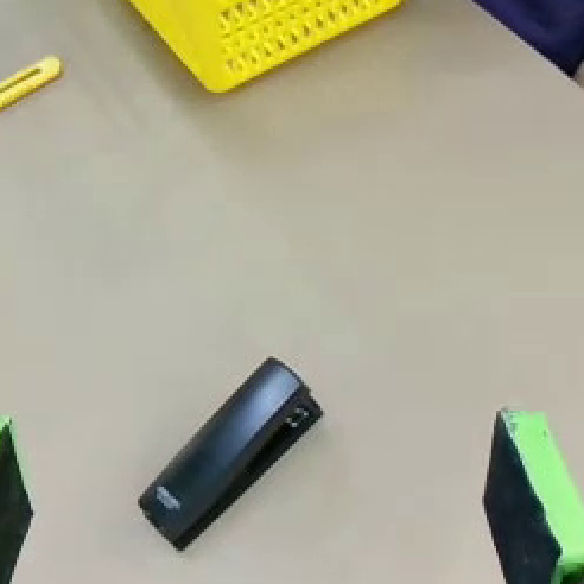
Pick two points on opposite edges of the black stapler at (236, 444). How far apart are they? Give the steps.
Real span: about 11.5 cm
Edges: (154, 527), (302, 379)
Span in the image = sqrt((302 - 154)^2 + (527 - 379)^2) = 209 px
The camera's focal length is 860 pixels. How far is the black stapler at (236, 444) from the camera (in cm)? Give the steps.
Distance from the camera = focal length * real span / span in the image = 860 * 11.5 / 209 = 47.3 cm
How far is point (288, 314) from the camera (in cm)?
54.6
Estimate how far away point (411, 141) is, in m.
0.625
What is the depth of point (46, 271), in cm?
59.1
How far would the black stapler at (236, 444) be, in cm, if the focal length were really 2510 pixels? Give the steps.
Distance from the camera = focal length * real span / span in the image = 2510 * 11.5 / 209 = 138.1 cm
